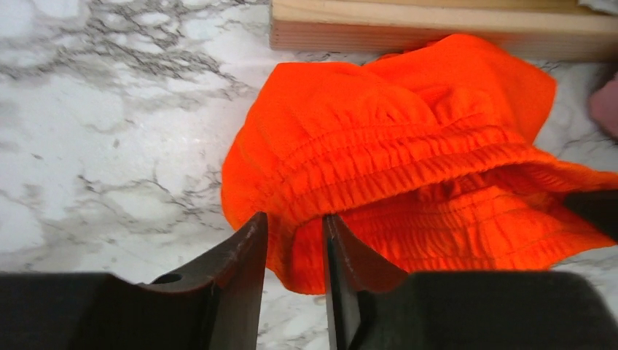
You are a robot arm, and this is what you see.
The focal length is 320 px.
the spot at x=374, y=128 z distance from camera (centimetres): 17.2
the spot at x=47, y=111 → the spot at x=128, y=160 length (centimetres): 6.7
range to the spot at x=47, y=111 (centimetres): 23.2
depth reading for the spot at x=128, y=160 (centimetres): 24.1
